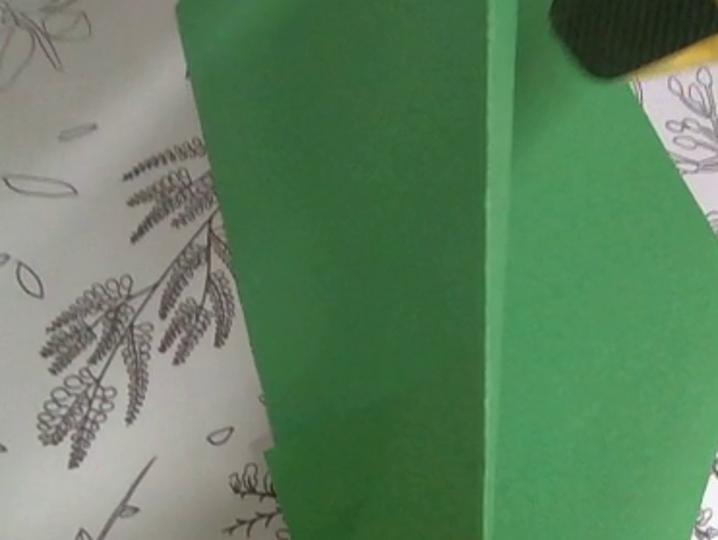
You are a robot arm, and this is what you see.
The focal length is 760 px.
Quick one: depth of point (41,397)? A rough figure will do.
Answer:
128 mm
Quick one: depth of point (113,359)? A rough figure will do.
Answer:
132 mm
Quick one: depth of point (509,415)? A rough figure will do.
Answer:
131 mm
Quick one: depth of point (51,324)? A rough figure will do.
Answer:
135 mm
